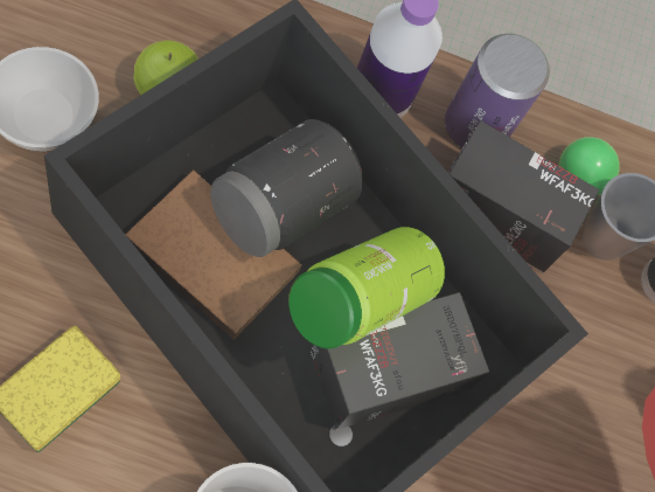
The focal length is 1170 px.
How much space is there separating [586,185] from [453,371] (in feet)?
0.716

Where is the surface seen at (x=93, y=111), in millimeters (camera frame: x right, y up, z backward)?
(-206, 119, -1033)

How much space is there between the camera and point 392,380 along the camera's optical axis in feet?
3.152

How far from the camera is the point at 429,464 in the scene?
887 millimetres

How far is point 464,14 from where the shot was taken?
230.5 cm

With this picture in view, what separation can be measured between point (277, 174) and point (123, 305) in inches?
7.16

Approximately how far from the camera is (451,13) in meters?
2.301

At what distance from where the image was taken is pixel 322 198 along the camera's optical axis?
0.988 metres

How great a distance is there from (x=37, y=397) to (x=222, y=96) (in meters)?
0.312

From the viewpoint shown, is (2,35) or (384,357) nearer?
(384,357)

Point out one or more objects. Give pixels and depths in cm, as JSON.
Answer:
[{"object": "sponge", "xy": [55, 388], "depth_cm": 95.6}, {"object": "jar", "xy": [366, 288], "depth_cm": 89.2}, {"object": "coin", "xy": [340, 436], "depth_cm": 100.1}]

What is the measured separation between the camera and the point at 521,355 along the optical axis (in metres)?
1.043

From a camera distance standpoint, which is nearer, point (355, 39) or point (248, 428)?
point (248, 428)

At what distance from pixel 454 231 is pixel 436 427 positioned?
6.77 inches

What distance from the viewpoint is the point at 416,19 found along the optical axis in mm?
982

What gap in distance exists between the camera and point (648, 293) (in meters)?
1.100

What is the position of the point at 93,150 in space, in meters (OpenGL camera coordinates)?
(-0.190, 0.078, -0.952)

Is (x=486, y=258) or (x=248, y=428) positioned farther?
(x=486, y=258)
